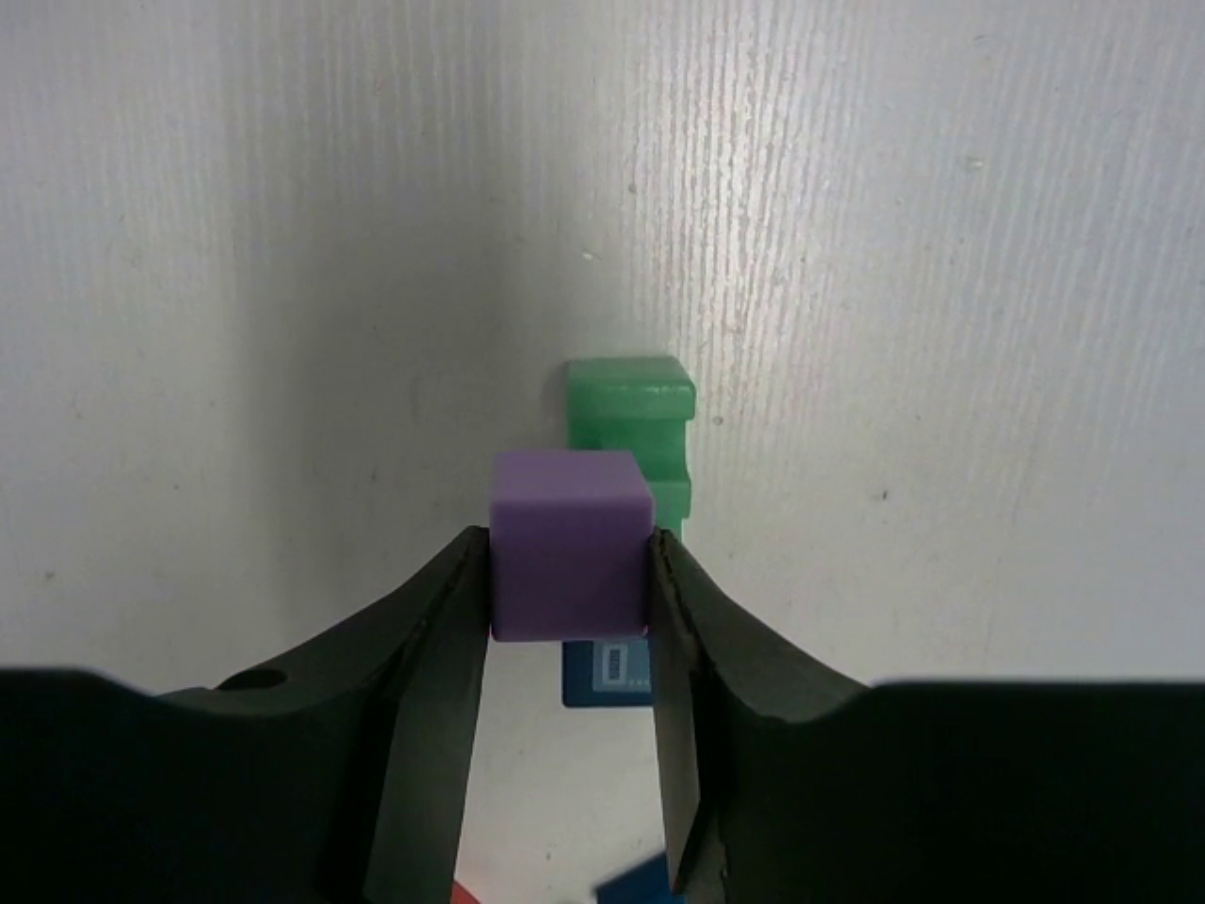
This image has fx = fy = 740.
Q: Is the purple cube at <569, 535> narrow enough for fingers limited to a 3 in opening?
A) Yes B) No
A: A
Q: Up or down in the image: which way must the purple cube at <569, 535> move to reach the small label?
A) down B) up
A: A
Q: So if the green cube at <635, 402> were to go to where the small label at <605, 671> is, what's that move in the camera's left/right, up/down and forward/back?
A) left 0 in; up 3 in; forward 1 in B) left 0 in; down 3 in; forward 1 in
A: B
